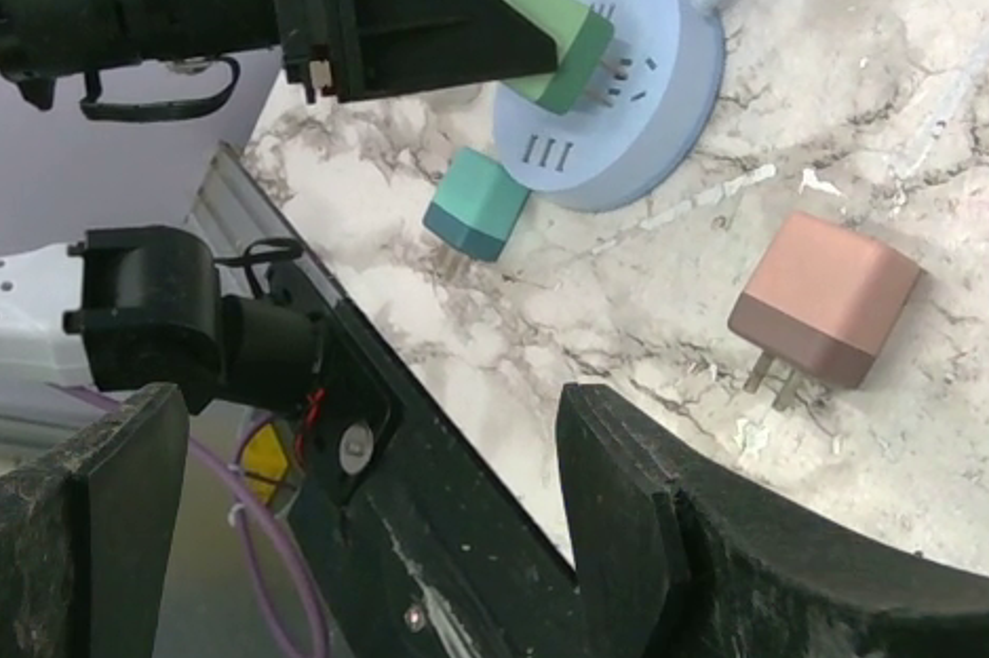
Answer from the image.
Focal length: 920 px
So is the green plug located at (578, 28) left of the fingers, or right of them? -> That's right.
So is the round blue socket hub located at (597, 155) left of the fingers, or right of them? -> That's right.
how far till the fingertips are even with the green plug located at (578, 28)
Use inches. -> Something like 8.7 inches.
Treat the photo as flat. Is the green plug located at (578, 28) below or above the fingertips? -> In the photo, the green plug located at (578, 28) is above the fingertips.
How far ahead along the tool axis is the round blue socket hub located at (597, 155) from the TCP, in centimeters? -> Something like 19.5 centimeters.
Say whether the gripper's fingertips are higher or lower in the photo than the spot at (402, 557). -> The gripper's fingertips are higher in the photo.
